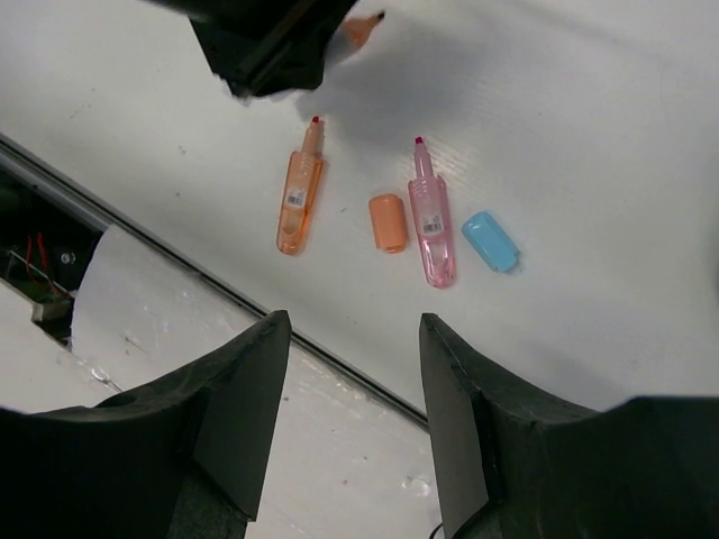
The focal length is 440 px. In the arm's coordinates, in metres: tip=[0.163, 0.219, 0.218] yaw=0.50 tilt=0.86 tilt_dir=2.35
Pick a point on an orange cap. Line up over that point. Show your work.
Orange cap: at (388, 222)
Where the gripper would land: (440, 280)
Gap right in the picture ≈ -0.038 m
Gap up in the picture ≈ 0.043 m
Picture right, in the arm's axes = (cos(yaw), sin(yaw)) = (cos(0.50), sin(0.50)) = (0.878, 0.479)
Picture up, in the arm's axes = (-sin(yaw), cos(yaw)) = (-0.479, 0.878)
Move = gap right × picture right + gap up × picture up = -0.038 × (0.878, 0.479) + 0.043 × (-0.479, 0.878) = (-0.054, 0.020) m
New position = tip + move = (0.163, 0.219) + (-0.054, 0.020) = (0.109, 0.239) m
Length of the move = √((-0.054)² + 0.020²) = 0.058 m
Already lined up (within 0.02 m)? 0.058 ≥ 0.02, so no
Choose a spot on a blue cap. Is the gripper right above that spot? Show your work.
Blue cap: at (491, 240)
Where the gripper would land: (440, 280)
Gap right in the picture ≈ 0.037 m
Gap up in the picture ≈ 0.030 m
Picture right, in the arm's axes = (cos(yaw), sin(yaw)) = (cos(0.50), sin(0.50)) = (0.878, 0.479)
Picture up, in the arm's axes = (-sin(yaw), cos(yaw)) = (-0.479, 0.878)
Move = gap right × picture right + gap up × picture up = 0.037 × (0.878, 0.479) + 0.030 × (-0.479, 0.878) = (0.018, 0.044) m
New position = tip + move = (0.163, 0.219) + (0.018, 0.044) = (0.181, 0.263) m
Length of the move = √(0.018² + 0.044²) = 0.048 m
Lined up (within 0.02 m)? 0.048 ≥ 0.02, so no
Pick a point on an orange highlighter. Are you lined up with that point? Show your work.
Orange highlighter: at (299, 200)
Where the gripper would land: (440, 280)
Gap right in the picture ≈ -0.112 m
Gap up in the picture ≈ 0.061 m
Picture right, in the arm's axes = (cos(yaw), sin(yaw)) = (cos(0.50), sin(0.50)) = (0.878, 0.479)
Picture up, in the arm's axes = (-sin(yaw), cos(yaw)) = (-0.479, 0.878)
Move = gap right × picture right + gap up × picture up = -0.112 × (0.878, 0.479) + 0.061 × (-0.479, 0.878) = (-0.128, 0.000) m
New position = tip + move = (0.163, 0.219) + (-0.128, 0.000) = (0.035, 0.219) m
Length of the move = √((-0.128)² + 0.000²) = 0.128 m
Lined up (within 0.02 m)? 0.128 ≥ 0.02, so no
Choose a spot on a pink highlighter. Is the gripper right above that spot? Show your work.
Pink highlighter: at (430, 219)
Where the gripper would land: (440, 280)
Gap right in the picture ≈ -0.007 m
Gap up in the picture ≈ 0.046 m
Picture right, in the arm's axes = (cos(yaw), sin(yaw)) = (cos(0.50), sin(0.50)) = (0.878, 0.479)
Picture up, in the arm's axes = (-sin(yaw), cos(yaw)) = (-0.479, 0.878)
Move = gap right × picture right + gap up × picture up = -0.007 × (0.878, 0.479) + 0.046 × (-0.479, 0.878) = (-0.028, 0.037) m
New position = tip + move = (0.163, 0.219) + (-0.028, 0.037) = (0.135, 0.256) m
Length of the move = √((-0.028)² + 0.037²) = 0.046 m
Lined up (within 0.02 m)? 0.046 ≥ 0.02, so no
